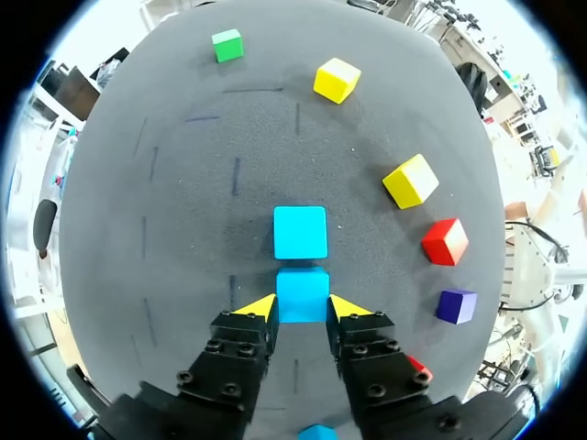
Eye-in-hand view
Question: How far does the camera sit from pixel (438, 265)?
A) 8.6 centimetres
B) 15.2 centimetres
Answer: B

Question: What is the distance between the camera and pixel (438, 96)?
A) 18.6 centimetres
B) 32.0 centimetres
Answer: A

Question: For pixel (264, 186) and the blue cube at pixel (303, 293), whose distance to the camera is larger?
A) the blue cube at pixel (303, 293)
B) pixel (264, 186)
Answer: B

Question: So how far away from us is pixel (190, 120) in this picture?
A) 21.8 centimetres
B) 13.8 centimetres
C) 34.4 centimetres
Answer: B

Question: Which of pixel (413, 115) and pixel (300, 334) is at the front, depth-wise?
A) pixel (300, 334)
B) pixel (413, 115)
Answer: A

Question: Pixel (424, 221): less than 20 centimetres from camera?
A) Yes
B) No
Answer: A

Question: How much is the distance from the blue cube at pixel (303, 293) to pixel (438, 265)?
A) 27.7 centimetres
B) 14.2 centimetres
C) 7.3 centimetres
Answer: B

